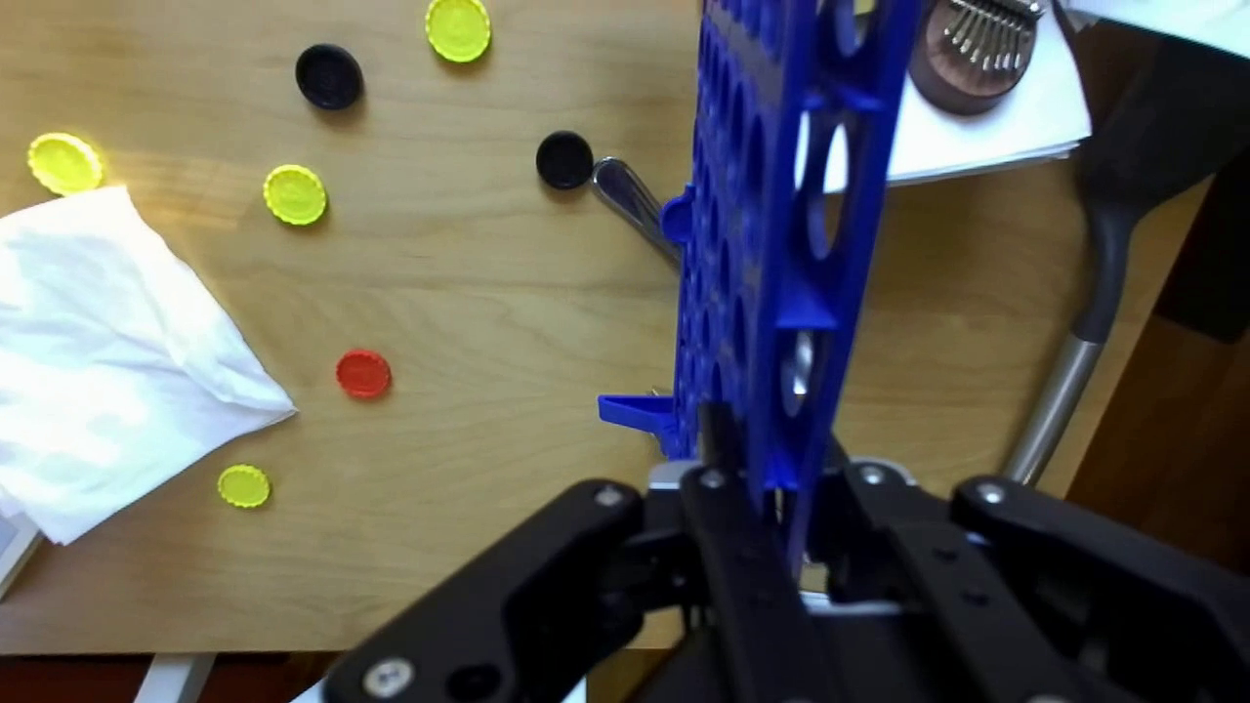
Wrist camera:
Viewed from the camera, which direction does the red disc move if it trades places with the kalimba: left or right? right
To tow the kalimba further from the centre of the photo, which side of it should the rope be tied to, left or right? right
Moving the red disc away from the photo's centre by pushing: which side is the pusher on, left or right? right
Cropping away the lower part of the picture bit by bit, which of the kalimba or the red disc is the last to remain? the kalimba
